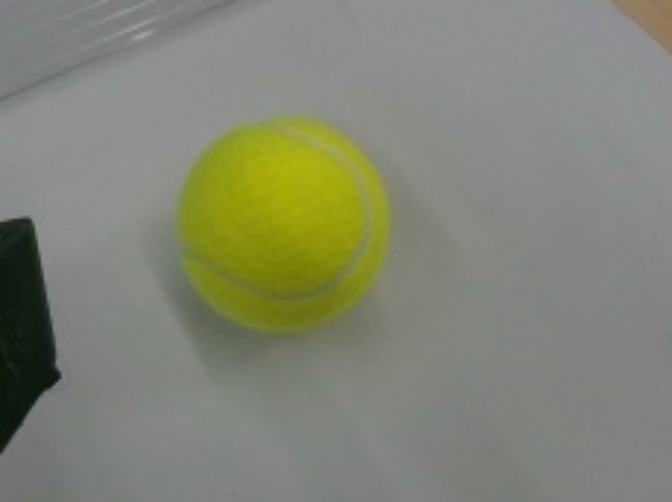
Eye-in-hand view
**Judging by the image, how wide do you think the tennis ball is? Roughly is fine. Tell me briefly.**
Probably around 0.06 metres.

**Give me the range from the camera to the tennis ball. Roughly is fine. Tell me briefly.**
Close to 0.17 metres.

